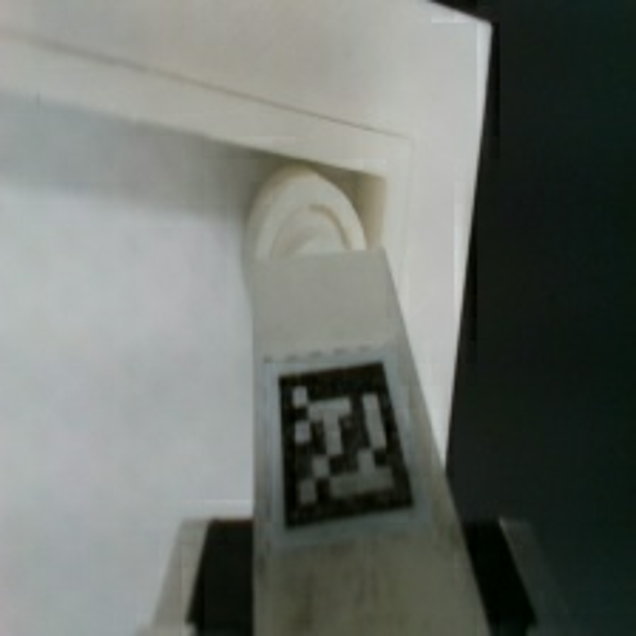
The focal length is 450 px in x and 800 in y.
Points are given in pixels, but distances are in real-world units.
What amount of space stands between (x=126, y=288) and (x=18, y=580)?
0.210 ft

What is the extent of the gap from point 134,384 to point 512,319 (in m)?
0.135

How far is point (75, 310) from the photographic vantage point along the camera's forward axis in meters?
0.135

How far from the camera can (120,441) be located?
5.63 inches

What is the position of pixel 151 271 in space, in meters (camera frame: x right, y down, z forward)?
(-0.052, -0.007, 0.138)

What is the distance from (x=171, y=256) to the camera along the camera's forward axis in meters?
0.138

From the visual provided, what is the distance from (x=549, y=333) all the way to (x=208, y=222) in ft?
0.429

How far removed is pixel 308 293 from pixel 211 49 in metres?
0.045

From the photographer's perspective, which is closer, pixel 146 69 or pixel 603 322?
pixel 146 69

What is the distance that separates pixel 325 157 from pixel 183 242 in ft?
0.162

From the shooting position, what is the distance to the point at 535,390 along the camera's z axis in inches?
7.02

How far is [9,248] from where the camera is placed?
5.04 inches

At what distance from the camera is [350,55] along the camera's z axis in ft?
0.377

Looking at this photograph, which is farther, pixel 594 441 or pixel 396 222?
pixel 594 441

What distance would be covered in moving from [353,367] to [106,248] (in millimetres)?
91

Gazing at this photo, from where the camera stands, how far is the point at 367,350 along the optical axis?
0.261 feet

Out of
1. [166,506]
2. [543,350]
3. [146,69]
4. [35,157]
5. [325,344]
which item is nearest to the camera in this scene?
[325,344]

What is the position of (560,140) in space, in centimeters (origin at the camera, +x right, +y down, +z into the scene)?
(8.7, -3.5, 16.5)

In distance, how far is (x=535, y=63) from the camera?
158mm

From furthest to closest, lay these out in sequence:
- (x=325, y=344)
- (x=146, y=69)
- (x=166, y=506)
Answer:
(x=166, y=506), (x=146, y=69), (x=325, y=344)

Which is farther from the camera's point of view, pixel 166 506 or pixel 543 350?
pixel 543 350

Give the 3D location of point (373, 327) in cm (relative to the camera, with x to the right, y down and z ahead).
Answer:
(0.9, 0.2, 8.2)

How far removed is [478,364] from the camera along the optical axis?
0.171 metres
